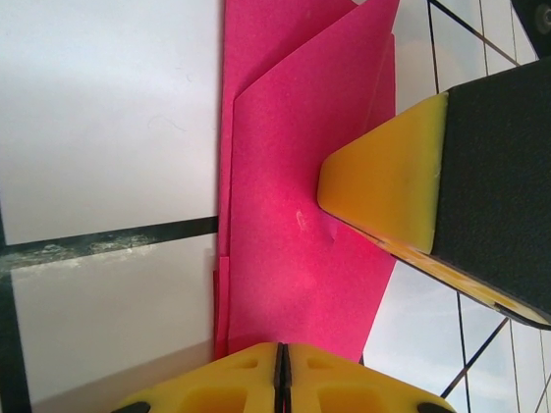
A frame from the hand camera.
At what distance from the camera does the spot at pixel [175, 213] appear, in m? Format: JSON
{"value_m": 0.086}
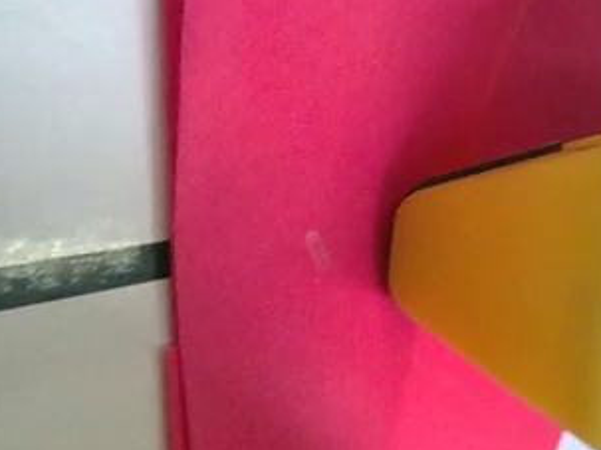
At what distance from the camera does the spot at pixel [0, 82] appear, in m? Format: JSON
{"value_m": 0.075}
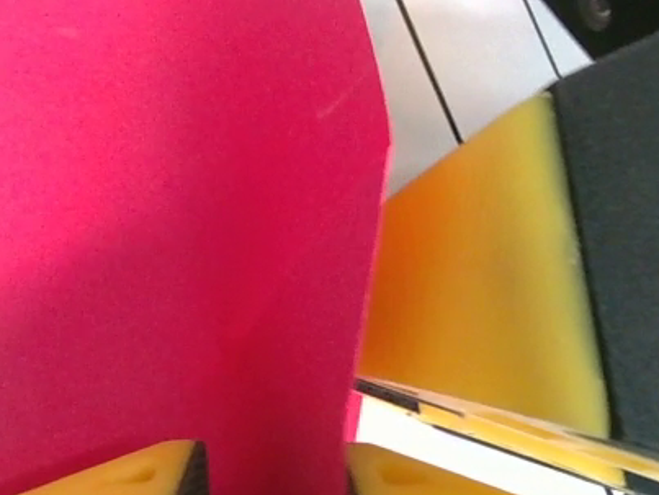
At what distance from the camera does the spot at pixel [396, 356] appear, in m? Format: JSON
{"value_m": 0.081}
